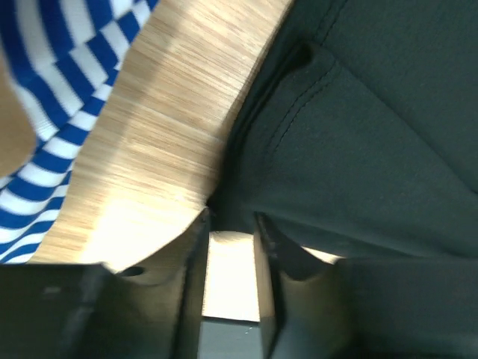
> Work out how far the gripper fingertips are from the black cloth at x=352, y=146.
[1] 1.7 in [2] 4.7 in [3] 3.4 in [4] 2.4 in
3
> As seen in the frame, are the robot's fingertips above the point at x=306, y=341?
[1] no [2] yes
2
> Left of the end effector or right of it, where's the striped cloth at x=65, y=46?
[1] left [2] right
1
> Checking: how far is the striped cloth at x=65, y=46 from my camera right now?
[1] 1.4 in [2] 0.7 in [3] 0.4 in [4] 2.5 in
4
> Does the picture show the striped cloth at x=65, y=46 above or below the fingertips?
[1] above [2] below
1
